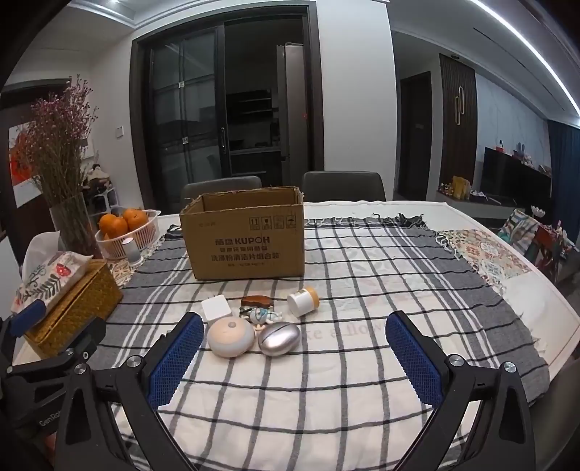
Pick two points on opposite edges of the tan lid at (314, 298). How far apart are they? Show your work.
Actual size ≈ 3.7 cm
Edges: (308, 286), (318, 306)
Size in the image = √((318 − 308)² + (306 − 286)²) = 22 px
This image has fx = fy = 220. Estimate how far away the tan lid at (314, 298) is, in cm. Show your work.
Distance from the camera = focal length × actual size / size in the image = 220 × 3.7 / 22 = 37.0 cm
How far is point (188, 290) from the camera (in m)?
0.42
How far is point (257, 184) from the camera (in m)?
0.86
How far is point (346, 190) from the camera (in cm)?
91.5
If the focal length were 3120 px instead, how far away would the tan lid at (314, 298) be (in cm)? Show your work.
Distance from the camera = focal length × actual size / size in the image = 3120 × 3.7 / 22 = 524.7 cm
